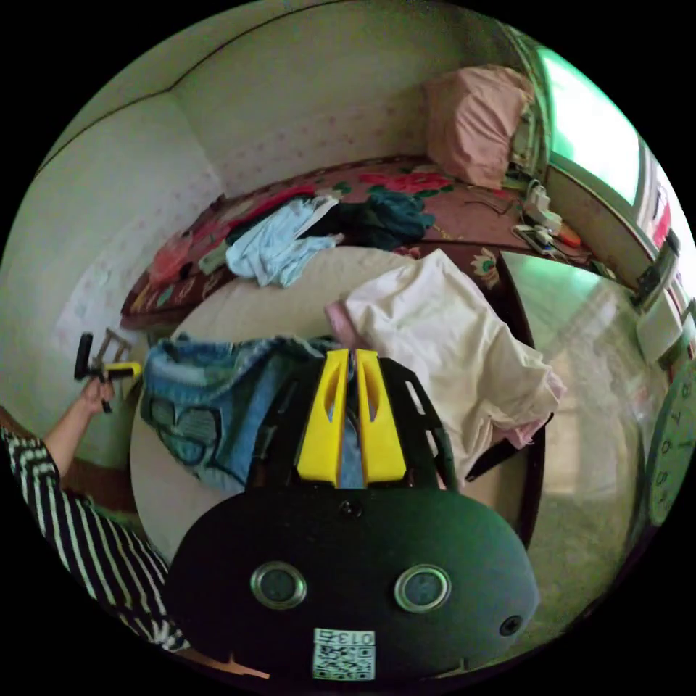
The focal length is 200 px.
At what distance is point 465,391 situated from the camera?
0.235 meters

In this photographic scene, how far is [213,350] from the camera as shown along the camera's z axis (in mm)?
382

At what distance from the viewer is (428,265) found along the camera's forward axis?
0.304m

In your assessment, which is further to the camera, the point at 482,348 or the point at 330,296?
the point at 330,296

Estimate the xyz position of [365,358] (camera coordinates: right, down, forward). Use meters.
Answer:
(0.009, 0.002, 0.109)

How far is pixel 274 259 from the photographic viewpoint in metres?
0.550

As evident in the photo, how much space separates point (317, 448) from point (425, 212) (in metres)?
0.988

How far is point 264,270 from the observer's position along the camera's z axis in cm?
55.5

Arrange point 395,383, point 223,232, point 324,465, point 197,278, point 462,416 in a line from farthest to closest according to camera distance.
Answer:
point 223,232
point 197,278
point 462,416
point 395,383
point 324,465

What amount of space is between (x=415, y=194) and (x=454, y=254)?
2.027 ft

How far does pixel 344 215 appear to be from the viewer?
26.60 inches

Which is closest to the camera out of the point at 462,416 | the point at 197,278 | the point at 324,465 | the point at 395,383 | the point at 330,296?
the point at 324,465

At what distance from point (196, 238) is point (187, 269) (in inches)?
34.88

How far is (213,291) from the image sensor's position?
76.3cm

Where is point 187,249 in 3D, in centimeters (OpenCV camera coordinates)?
(-120.9, -78.3, 110.6)

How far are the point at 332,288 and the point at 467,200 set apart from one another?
90.1 cm

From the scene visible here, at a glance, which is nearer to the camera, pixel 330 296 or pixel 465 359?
pixel 465 359

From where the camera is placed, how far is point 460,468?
0.200m

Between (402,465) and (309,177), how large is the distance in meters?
2.351

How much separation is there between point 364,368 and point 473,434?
0.196m

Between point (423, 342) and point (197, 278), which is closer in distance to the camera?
point (423, 342)

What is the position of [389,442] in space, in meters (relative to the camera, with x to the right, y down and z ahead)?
(0.015, 0.032, 0.068)

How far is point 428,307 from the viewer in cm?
28.4
